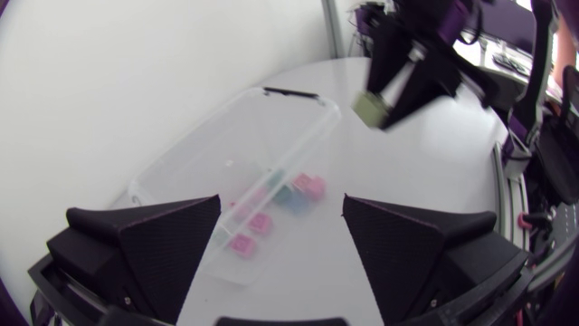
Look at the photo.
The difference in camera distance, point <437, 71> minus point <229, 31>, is -57.4 cm.
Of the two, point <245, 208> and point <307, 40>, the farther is point <307, 40>.
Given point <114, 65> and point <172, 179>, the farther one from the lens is point <114, 65>.
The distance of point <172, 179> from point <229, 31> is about 63.7 cm.
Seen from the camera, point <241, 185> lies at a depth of 40.6 cm.
